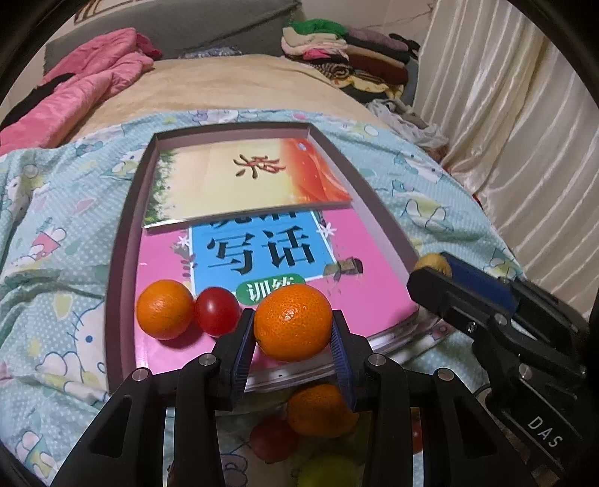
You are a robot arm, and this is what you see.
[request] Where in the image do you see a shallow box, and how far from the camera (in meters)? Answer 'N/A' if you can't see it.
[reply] <124, 240>, 0.15 m
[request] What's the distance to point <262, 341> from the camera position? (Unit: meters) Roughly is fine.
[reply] 0.10
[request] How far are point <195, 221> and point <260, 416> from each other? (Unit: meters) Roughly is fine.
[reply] 0.16
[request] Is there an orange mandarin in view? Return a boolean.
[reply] True
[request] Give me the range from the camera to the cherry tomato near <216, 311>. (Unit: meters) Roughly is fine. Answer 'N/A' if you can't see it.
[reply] 0.13
